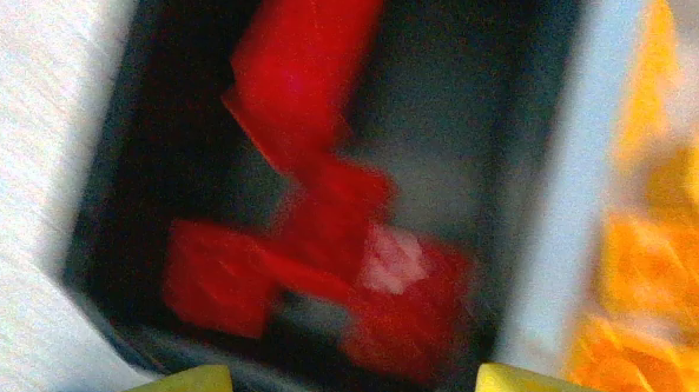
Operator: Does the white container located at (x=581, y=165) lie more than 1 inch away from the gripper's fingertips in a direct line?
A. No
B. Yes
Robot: B.
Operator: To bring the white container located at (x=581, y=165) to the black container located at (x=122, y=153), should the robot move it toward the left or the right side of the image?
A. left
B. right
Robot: A.
